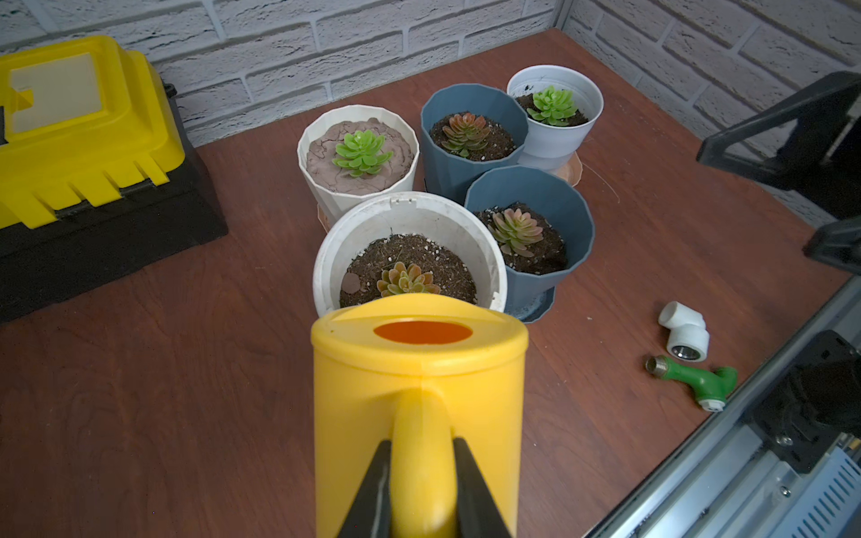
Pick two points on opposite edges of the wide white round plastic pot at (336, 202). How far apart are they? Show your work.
Real size ≈ 13.8 cm
Edge pixels: (305, 178), (413, 131)
Size in the image = √((413 − 305)² + (178 − 131)²) = 118 px
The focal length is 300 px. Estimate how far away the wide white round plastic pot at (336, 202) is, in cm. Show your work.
Depth = focal length × real size / size in the image = 300 × 13.8 / 118 = 35.1 cm
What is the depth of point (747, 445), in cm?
35.1
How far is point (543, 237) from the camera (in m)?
0.363
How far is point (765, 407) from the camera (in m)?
0.363
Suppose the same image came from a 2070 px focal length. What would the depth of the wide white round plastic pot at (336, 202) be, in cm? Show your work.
Depth = focal length × real size / size in the image = 2070 × 13.8 / 118 = 242.1 cm
